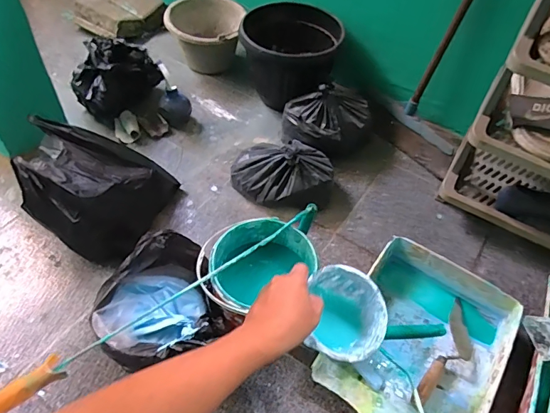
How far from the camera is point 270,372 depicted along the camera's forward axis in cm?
76.8

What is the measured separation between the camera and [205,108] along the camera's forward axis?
1225 mm

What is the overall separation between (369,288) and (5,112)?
3.037 feet

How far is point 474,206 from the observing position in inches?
37.88

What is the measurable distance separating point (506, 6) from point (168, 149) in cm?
89.9

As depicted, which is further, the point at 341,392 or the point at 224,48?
the point at 224,48

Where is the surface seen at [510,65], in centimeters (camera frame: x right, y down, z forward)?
(41.0, -24.5, 72.5)

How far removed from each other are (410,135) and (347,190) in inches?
11.46

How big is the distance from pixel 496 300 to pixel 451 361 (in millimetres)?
154

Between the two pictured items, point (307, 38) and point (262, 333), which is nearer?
point (262, 333)

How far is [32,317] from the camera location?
0.812 metres

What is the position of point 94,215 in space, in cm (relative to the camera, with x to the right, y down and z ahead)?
(-33.6, 1.6, 79.5)

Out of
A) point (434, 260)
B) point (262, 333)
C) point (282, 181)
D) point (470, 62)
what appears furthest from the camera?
point (470, 62)

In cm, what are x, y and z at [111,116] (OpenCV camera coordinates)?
(-43.2, -23.8, 113.0)

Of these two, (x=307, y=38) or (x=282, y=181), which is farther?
(x=307, y=38)

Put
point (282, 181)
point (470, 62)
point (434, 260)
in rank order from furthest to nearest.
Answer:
point (470, 62) → point (282, 181) → point (434, 260)

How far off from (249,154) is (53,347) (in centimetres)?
57.7

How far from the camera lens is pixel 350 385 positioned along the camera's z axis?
2.381 ft

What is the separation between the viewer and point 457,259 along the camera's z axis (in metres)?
0.942

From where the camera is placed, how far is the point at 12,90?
3.285ft

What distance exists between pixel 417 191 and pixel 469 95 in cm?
31.7

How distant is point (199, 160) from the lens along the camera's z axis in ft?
3.599

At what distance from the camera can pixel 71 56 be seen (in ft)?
4.433
